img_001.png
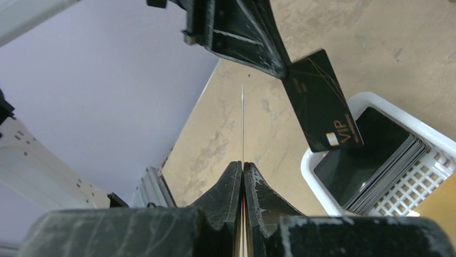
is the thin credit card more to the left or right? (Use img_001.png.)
Right.

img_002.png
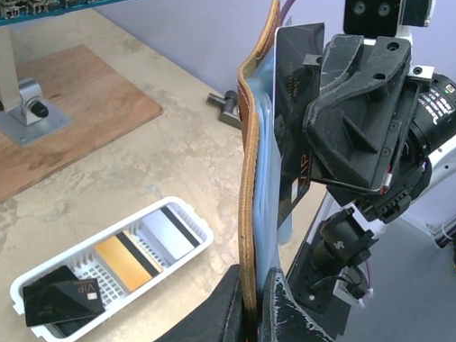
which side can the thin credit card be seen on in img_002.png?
Left.

